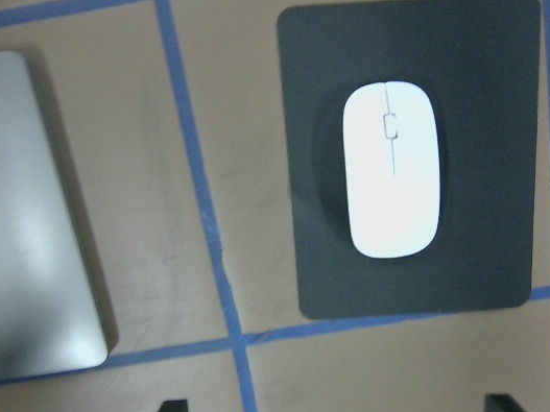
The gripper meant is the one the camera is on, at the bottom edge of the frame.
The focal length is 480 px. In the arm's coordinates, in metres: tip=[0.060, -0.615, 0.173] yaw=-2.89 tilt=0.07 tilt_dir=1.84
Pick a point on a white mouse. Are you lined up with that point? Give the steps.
White mouse: pixel (391, 146)
Spot straight below the gripper: (315, 276)
Gap right in the image ≈ 0.047 m
Gap up in the image ≈ 0.088 m
Image right, in the arm's axes = (cos(yaw), sin(yaw)) = (cos(-2.89), sin(-2.89)) = (-0.969, -0.249)
Image up, in the arm's axes = (-sin(yaw), cos(yaw)) = (0.249, -0.969)
Move = gap right × image right + gap up × image up = 0.047 × (-0.969, -0.249) + 0.088 × (0.249, -0.969) = (-0.024, -0.097) m
New position = tip + move = (0.060, -0.615) + (-0.024, -0.097) = (0.036, -0.712) m
Distance to move = √((-0.024)² + (-0.097)²) = 0.100 m
Lined up (within 0.02 m)? 0.100 ≥ 0.02, so no
